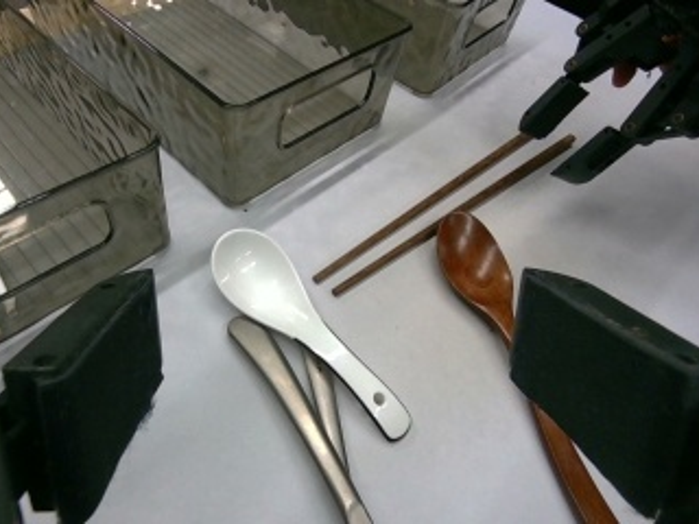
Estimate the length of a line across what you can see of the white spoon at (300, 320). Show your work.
Physical size ≈ 13.4 cm
Endpoints: (218, 239), (407, 427)
Size in pixels = sqrt((407 - 218)^2 + (427 - 239)^2) = 267 px
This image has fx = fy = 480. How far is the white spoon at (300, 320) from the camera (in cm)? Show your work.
Depth = focal length * physical size / size in pixels = 480 * 13.4 / 267 = 24.1 cm
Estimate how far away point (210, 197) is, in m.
0.302
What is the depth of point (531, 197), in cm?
33.5
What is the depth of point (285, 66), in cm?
39.3
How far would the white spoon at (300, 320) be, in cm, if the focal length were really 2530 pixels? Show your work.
Depth = focal length * physical size / size in pixels = 2530 * 13.4 / 267 = 127.0 cm
